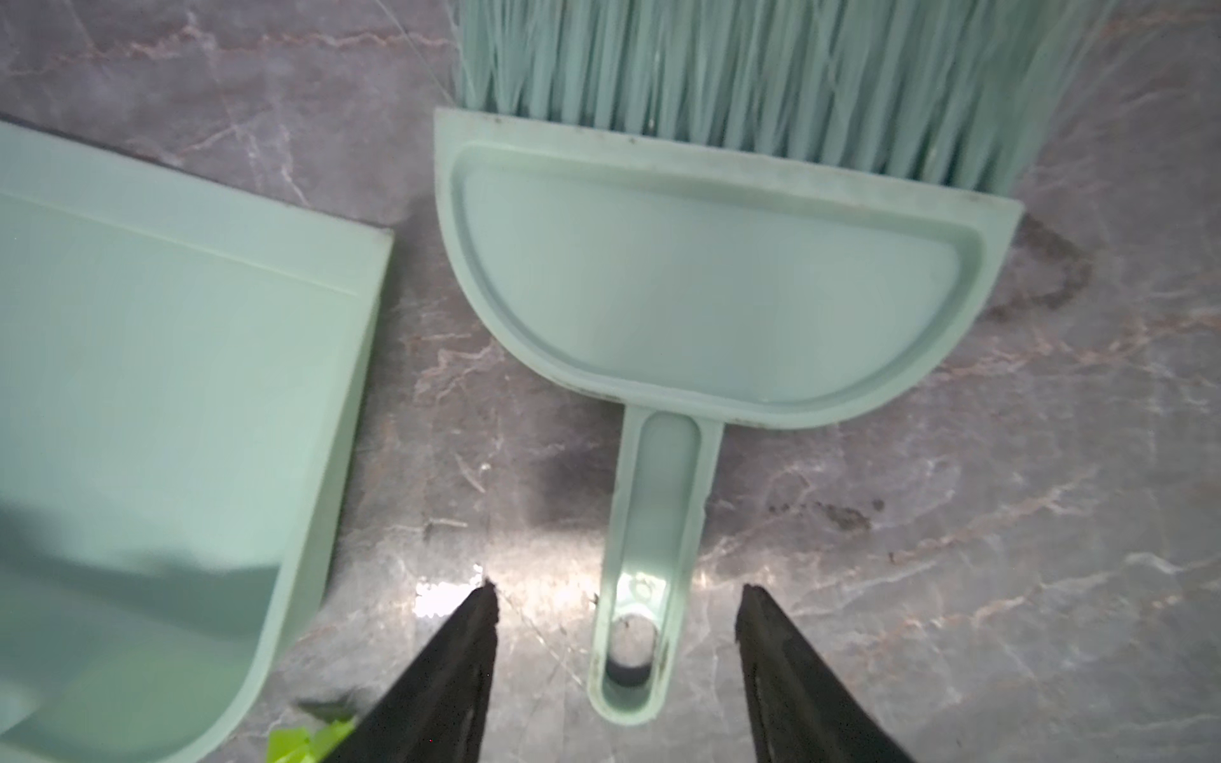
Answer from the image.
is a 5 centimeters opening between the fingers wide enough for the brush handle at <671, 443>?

yes

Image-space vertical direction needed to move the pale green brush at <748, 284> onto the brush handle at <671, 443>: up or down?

down

